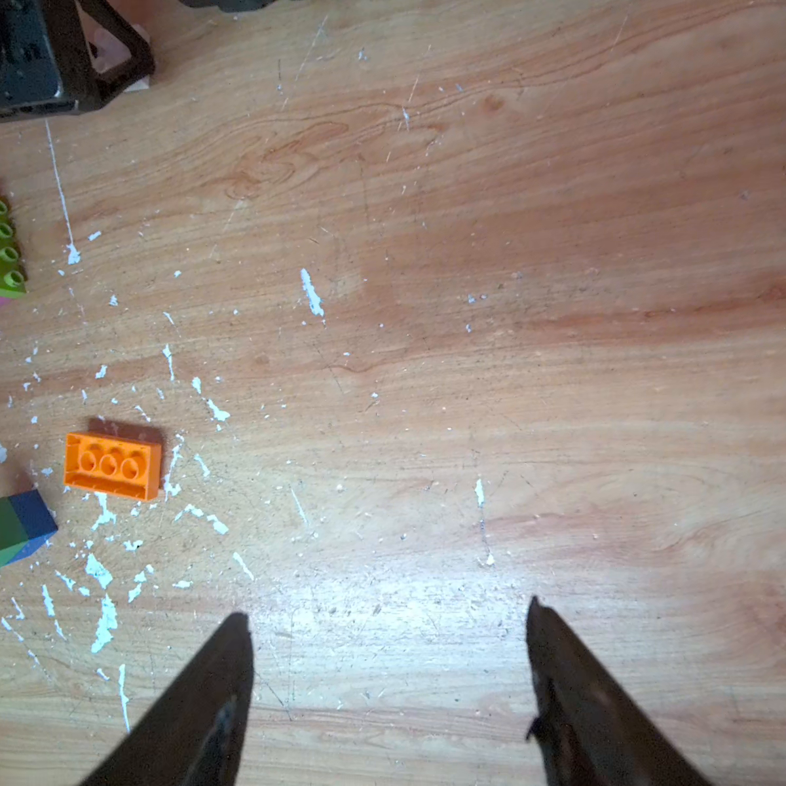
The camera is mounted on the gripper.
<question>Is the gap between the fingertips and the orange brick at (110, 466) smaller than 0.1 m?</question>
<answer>no</answer>
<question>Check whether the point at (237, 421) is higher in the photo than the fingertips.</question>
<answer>yes</answer>
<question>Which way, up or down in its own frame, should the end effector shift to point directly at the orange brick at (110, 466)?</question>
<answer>down</answer>
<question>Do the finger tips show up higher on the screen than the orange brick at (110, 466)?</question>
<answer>no</answer>
